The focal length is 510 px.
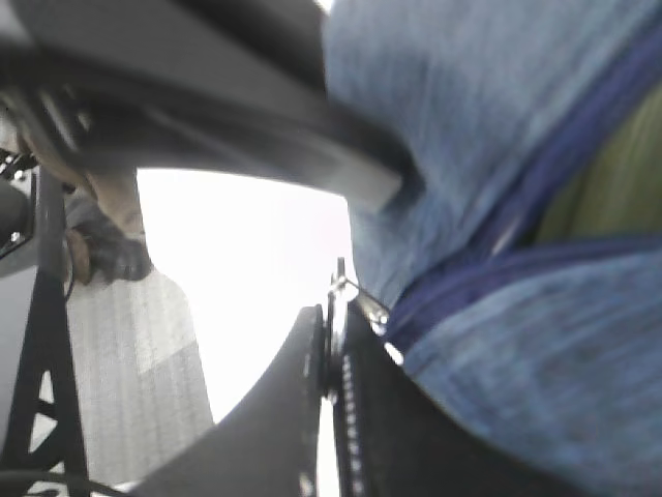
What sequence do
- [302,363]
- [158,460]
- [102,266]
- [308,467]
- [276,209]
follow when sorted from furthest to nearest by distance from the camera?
[102,266], [158,460], [276,209], [302,363], [308,467]

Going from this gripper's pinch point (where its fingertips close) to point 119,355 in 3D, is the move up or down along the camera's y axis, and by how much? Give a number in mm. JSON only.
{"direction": "down", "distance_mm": 323}

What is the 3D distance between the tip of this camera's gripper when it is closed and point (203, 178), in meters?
0.302

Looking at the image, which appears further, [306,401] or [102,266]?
[102,266]

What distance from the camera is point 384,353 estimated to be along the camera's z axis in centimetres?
9.2

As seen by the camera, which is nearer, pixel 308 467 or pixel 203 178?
pixel 308 467

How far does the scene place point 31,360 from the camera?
1.264ft

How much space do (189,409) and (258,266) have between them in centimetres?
103.3

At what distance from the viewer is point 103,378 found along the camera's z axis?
1405mm

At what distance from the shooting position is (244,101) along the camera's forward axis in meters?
0.087

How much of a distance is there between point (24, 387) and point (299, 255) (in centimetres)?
24.1

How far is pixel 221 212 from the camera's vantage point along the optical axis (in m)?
0.370

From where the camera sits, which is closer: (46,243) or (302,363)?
(302,363)

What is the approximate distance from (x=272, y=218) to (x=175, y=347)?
43.73 inches

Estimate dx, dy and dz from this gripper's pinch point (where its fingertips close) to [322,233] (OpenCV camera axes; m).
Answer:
(-0.006, -0.023, 0.197)

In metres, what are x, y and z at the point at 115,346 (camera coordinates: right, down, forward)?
(-0.615, 0.328, 1.441)

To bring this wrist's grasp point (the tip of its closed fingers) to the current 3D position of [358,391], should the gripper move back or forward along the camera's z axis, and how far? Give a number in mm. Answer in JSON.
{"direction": "back", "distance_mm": 41}

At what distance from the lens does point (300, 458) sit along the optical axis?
0.206 ft

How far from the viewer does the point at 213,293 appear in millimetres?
336

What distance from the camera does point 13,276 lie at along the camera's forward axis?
395mm

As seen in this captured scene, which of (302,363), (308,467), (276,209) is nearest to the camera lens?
(308,467)

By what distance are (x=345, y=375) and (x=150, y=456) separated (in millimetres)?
1317

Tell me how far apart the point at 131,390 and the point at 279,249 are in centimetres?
119.5

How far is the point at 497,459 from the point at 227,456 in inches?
1.32

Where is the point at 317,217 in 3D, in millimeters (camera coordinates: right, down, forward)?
(-11, -8, 326)

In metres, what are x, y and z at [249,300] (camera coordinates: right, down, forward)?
(-0.053, 0.045, 0.319)

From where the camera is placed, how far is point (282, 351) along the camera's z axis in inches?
3.65
